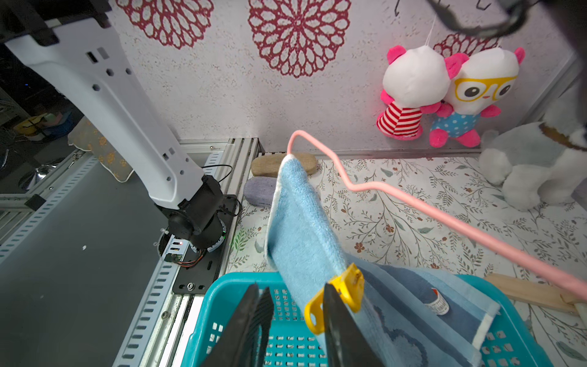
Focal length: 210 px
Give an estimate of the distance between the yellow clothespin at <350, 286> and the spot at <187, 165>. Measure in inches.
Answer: Approximately 9.8 inches.
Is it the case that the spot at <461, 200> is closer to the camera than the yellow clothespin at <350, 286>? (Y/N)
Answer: N
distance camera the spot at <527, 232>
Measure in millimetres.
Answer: Around 387 millimetres.
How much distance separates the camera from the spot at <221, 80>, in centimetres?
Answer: 52.0 centimetres, roughly.
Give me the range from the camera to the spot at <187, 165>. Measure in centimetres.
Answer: About 27.2 centimetres.
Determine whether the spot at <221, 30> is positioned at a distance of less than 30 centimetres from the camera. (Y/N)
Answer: N
